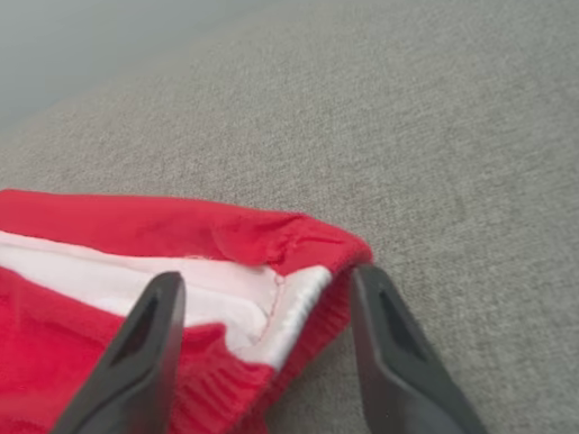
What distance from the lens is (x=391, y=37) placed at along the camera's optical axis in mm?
226

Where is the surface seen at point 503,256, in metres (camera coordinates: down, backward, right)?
(0.009, -0.132, 0.050)

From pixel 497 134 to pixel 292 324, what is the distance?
84 millimetres

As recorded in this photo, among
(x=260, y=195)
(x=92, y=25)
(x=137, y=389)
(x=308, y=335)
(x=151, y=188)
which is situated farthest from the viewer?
(x=92, y=25)

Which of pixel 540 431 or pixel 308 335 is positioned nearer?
pixel 540 431

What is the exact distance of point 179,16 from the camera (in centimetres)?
61.2

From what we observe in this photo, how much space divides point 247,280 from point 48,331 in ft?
0.249

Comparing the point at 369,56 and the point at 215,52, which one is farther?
the point at 215,52

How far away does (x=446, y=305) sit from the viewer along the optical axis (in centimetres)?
12.9

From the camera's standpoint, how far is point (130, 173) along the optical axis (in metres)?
0.236

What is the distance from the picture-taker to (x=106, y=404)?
0.250 ft

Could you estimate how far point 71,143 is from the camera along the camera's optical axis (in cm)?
29.1

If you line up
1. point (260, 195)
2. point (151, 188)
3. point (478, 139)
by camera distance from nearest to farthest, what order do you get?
point (478, 139)
point (260, 195)
point (151, 188)

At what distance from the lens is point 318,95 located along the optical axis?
0.215 m

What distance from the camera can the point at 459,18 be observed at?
0.214 metres

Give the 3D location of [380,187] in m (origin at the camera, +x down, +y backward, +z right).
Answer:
(-0.009, -0.165, 0.027)

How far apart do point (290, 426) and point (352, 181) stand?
7.7cm

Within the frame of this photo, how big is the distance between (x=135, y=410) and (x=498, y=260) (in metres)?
0.091

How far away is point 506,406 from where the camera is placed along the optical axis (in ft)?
0.358

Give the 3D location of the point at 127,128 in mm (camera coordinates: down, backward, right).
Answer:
(-44, -272, -81)

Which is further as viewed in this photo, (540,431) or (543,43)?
(543,43)

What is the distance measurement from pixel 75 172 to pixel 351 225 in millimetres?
158

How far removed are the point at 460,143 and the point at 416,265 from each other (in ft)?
0.149
